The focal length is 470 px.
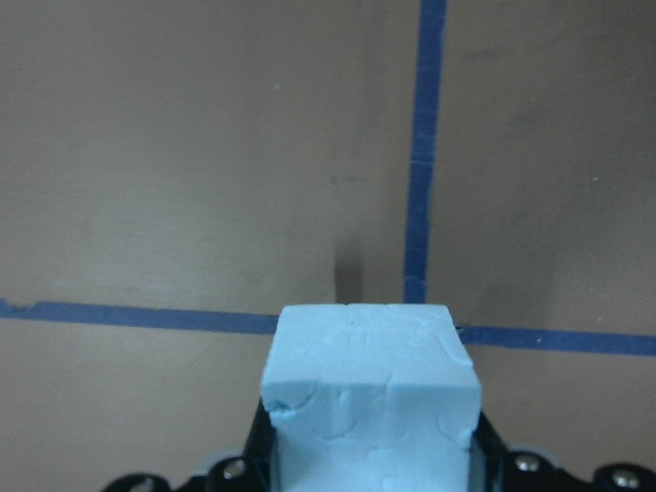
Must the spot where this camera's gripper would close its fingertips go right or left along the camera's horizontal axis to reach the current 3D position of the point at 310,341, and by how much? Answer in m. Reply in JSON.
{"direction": "left", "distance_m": 0.018}

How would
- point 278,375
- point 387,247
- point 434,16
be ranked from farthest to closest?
point 387,247, point 434,16, point 278,375

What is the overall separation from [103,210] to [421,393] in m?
0.16

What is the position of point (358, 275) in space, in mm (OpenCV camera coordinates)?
(11, 14, 211)

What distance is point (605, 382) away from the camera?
0.22 meters

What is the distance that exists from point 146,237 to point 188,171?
0.04 metres

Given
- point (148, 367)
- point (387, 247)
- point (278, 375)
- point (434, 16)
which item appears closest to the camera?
point (278, 375)

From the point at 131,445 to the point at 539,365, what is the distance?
7.99 inches

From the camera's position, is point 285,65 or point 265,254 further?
point 265,254

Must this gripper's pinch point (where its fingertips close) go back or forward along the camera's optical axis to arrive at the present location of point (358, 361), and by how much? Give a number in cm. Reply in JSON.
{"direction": "back", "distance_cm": 2.5}

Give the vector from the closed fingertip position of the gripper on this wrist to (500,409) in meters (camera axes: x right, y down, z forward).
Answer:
(0.068, 0.019, 0.064)

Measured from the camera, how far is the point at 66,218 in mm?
211

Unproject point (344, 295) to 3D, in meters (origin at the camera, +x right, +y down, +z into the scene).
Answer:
(0.005, 0.024, 0.213)

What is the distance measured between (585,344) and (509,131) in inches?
4.04

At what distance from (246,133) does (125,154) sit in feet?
0.17

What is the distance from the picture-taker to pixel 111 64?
193 mm

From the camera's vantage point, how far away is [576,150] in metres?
0.19

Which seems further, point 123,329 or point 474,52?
point 123,329

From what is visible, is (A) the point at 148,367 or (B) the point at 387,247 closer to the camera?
(B) the point at 387,247

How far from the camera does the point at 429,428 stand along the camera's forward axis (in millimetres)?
126

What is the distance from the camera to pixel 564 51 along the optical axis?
0.18 m

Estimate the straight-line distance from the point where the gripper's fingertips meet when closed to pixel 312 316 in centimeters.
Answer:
3.9

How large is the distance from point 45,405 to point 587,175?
27.4 centimetres

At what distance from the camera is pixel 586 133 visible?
19.1cm

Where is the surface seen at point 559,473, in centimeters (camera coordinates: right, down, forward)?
(5.1, 5.2, 10.6)

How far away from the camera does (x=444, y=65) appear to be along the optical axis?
0.19 m

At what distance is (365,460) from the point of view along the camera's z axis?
12.8cm
